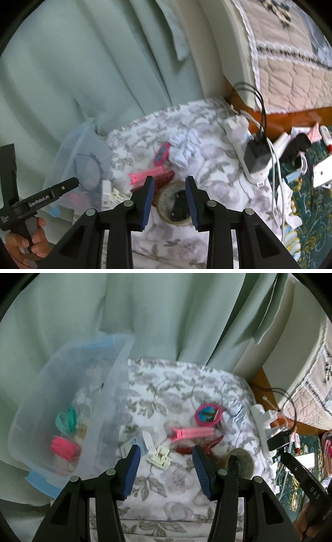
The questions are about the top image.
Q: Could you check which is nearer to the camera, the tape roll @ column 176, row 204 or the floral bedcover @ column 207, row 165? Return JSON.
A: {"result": "tape roll"}
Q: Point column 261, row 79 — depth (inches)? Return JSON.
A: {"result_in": 7}
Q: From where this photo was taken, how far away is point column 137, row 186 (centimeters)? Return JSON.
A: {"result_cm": 33}
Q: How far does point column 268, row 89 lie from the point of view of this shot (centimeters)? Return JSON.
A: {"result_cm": 18}
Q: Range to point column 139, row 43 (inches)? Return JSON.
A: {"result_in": 10}
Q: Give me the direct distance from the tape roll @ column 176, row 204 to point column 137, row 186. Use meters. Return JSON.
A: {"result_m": 0.13}
